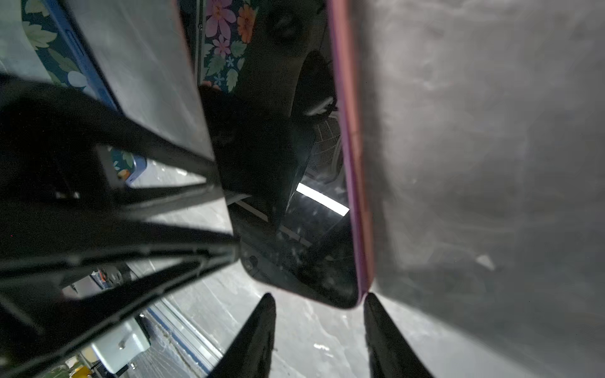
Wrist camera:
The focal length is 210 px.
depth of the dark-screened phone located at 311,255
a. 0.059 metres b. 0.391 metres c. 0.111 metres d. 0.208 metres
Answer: c
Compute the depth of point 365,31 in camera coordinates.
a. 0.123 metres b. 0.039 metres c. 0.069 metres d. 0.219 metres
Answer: c
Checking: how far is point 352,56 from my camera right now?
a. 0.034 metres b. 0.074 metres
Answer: b
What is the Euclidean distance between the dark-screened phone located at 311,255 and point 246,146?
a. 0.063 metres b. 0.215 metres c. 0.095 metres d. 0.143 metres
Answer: a
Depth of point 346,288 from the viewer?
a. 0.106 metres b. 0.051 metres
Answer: a
